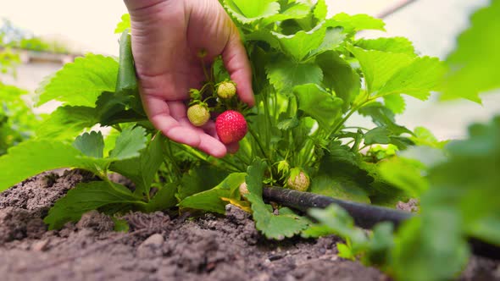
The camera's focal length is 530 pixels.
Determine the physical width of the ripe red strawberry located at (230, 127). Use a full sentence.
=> The real width of the ripe red strawberry located at (230, 127) is roughly 0.026 m.
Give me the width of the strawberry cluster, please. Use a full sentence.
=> Width-wise, the strawberry cluster comes in at 0.054 m.
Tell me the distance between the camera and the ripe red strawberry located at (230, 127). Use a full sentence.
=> The estimated depth of the ripe red strawberry located at (230, 127) from the camera is 0.421 m.
